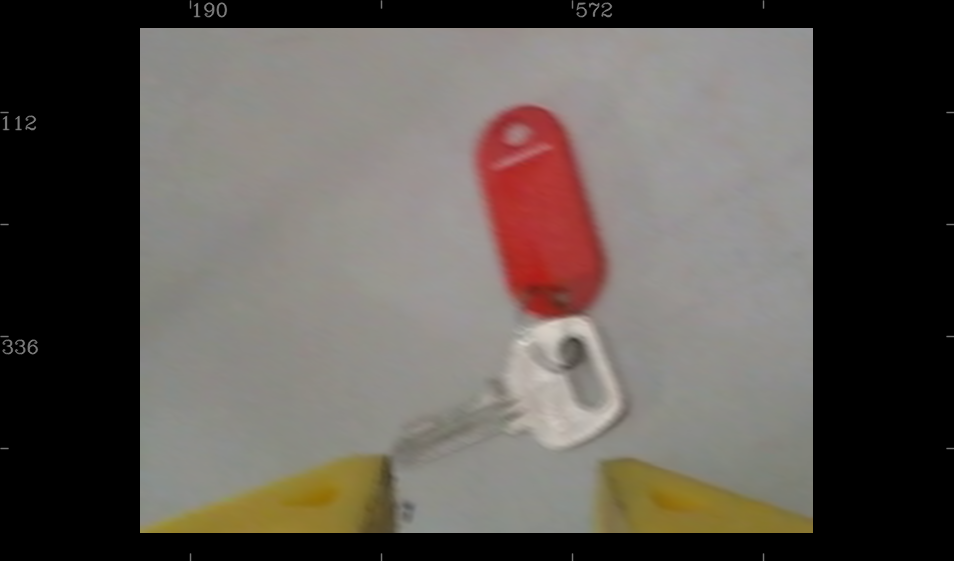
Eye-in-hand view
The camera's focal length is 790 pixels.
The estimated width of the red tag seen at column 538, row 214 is 2.2 cm.
